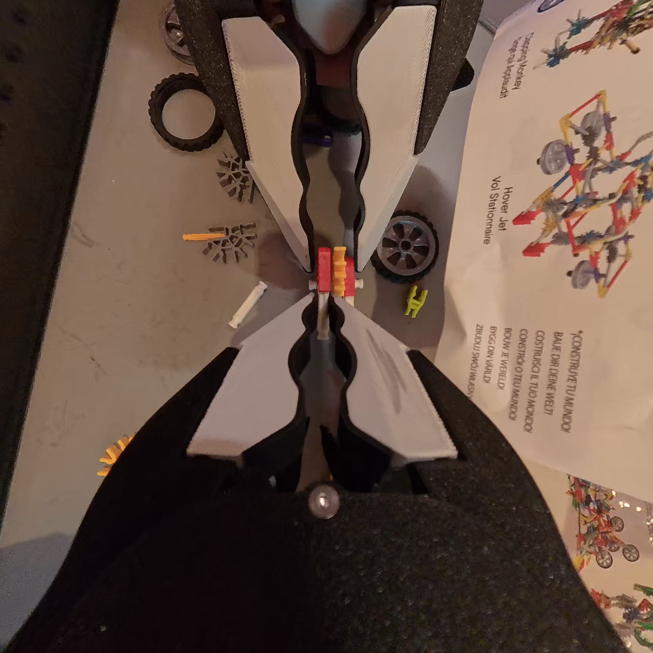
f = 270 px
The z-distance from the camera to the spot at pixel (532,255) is 0.06 m.
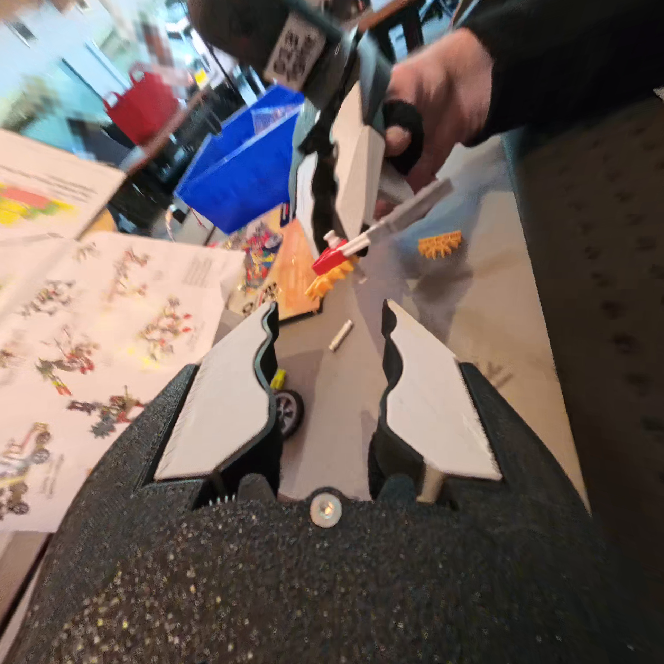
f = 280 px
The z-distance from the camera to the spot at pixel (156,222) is 3.80 m.
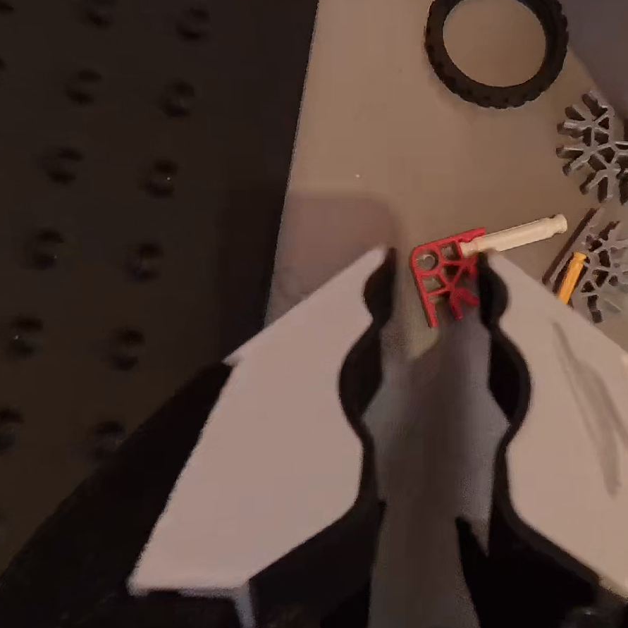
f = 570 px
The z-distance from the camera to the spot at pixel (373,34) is 0.18 m.
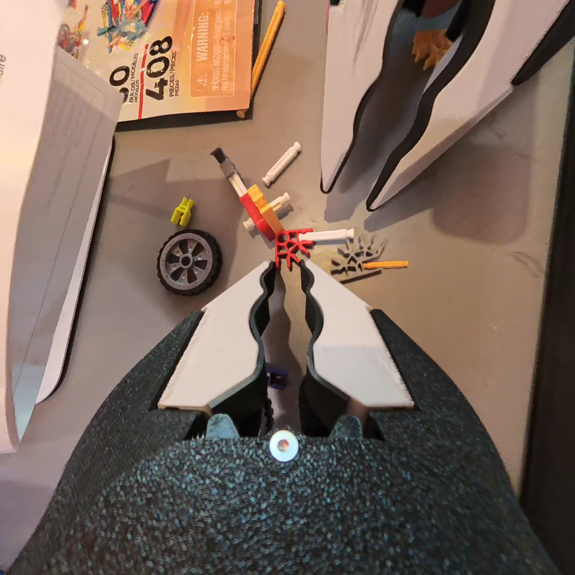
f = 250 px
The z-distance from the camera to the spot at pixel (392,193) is 0.12 m.
